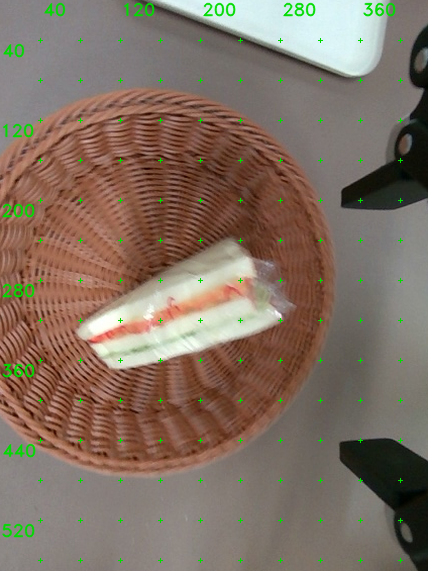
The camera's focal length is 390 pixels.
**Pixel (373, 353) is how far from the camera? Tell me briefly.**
Looking through the camera, pixel (373, 353) is about 448 mm away.

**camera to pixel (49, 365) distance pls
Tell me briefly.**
From the lens, pixel (49, 365) is about 314 mm away.

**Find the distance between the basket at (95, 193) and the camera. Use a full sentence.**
In this image, the depth of the basket at (95, 193) is roughly 311 mm.

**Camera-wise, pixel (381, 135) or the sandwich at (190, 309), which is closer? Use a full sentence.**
In the depth comparison of pixel (381, 135) and the sandwich at (190, 309), the closer one is the sandwich at (190, 309).

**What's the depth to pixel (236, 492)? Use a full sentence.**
The estimated depth of pixel (236, 492) from the camera is 400 mm.

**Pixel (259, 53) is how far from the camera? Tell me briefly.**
From the lens, pixel (259, 53) is about 363 mm away.

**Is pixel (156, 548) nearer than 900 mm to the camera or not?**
Yes.

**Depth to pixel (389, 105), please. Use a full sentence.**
The estimated depth of pixel (389, 105) from the camera is 420 mm.

